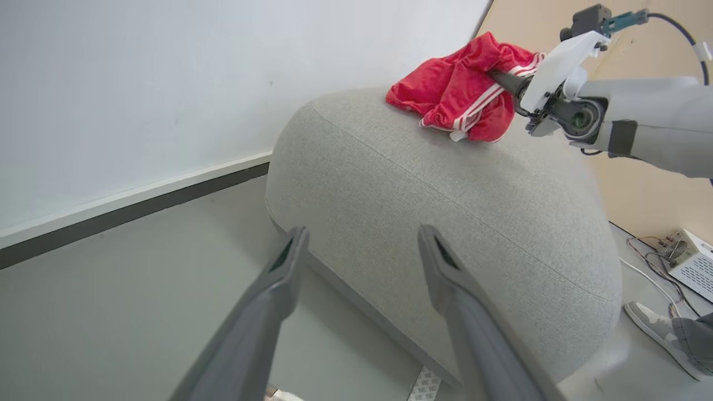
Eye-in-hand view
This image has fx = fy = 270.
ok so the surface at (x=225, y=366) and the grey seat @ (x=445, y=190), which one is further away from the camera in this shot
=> grey seat @ (x=445, y=190)
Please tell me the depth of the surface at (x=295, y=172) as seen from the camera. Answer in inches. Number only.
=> 17.3
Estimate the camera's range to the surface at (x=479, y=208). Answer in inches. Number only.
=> 13.4
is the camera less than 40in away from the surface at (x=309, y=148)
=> Yes.
